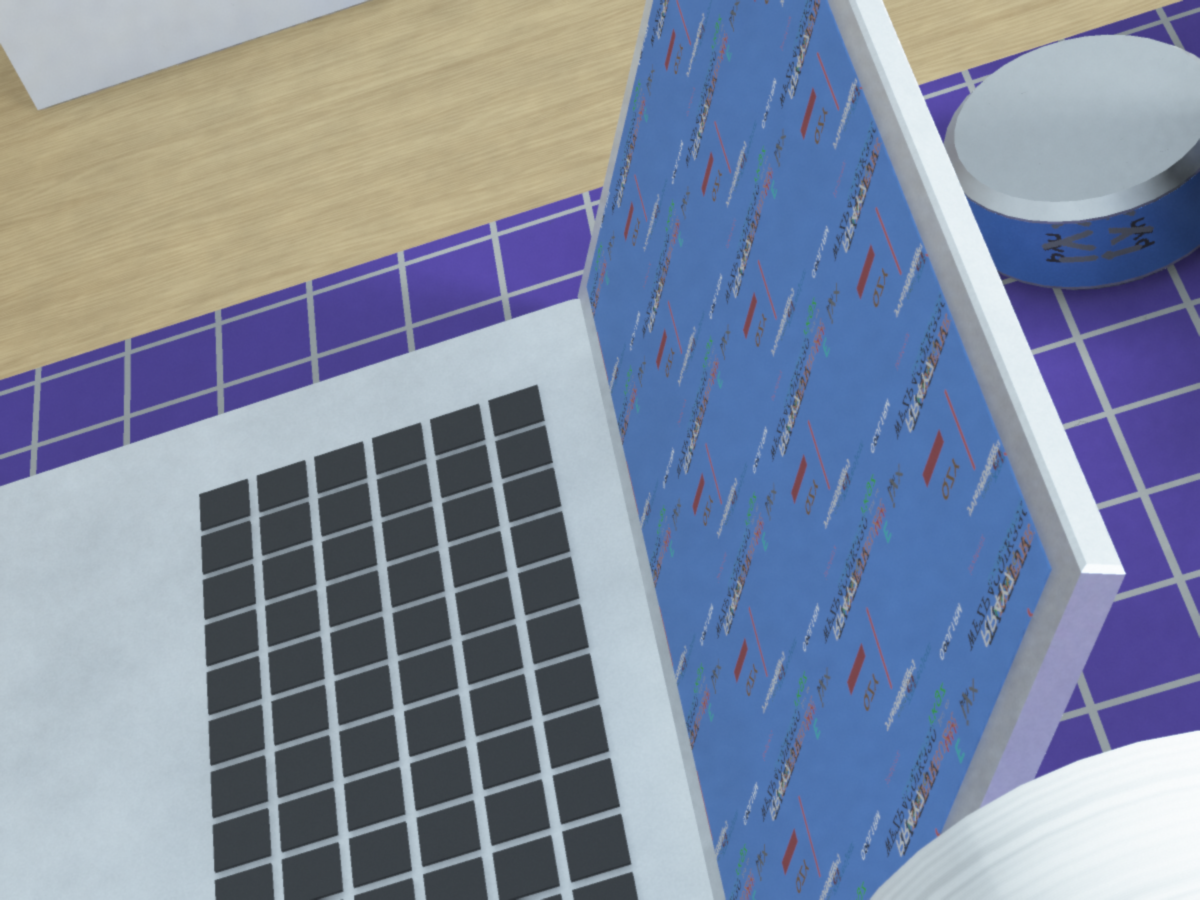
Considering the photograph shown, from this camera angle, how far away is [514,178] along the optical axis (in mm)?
2227

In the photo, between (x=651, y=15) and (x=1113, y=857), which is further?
(x=651, y=15)

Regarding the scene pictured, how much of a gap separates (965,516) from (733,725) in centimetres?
15.4

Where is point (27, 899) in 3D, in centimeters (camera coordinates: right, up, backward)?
(-15.6, -12.3, -68.7)

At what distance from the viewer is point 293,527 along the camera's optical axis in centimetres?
75.9

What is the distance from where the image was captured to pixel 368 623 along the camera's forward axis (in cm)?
72.2

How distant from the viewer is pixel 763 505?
0.594 metres

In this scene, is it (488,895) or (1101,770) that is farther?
(488,895)

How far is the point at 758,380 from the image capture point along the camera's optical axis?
1.977ft

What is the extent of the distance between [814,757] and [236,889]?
7.53 inches

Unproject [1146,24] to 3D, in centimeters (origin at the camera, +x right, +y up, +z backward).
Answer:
(18.0, 14.0, -83.0)

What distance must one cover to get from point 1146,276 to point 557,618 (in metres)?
0.204

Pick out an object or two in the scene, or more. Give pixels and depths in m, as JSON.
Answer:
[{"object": "can", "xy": [1084, 161], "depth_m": 0.738}]

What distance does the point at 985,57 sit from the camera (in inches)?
84.77

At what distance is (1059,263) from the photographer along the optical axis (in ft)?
2.431

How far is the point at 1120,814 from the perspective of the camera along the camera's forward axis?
1.065 ft

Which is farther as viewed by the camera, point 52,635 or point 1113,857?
point 52,635

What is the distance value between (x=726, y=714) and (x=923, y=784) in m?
0.135
